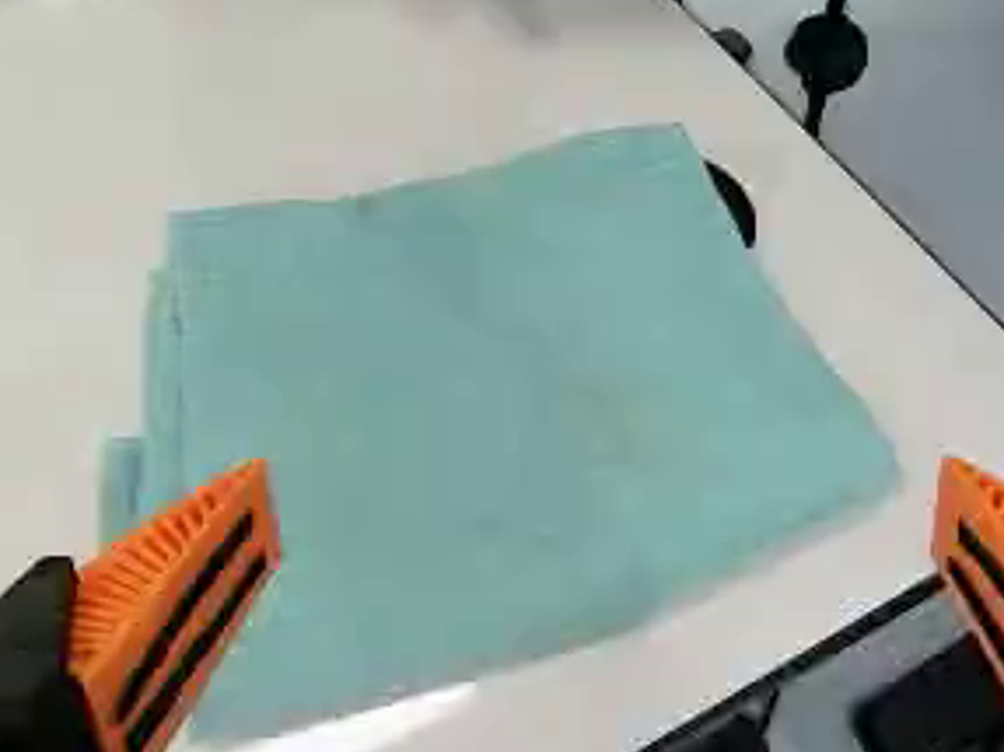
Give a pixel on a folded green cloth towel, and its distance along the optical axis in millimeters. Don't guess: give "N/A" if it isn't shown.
(491, 403), 315 millimeters
